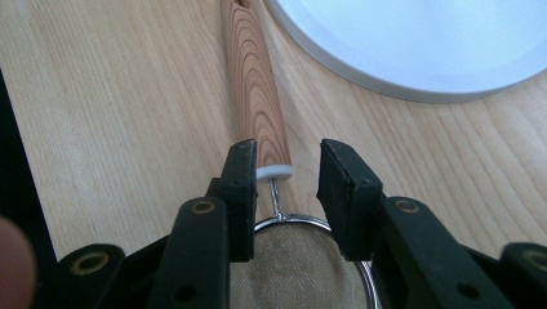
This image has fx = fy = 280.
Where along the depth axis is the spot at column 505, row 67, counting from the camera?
approximately 15.3 cm
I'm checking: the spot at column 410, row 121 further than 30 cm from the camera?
no
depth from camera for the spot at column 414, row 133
approximately 15.4 cm
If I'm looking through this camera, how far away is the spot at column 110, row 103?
approximately 15.3 cm
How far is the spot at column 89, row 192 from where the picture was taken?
approximately 14.2 cm
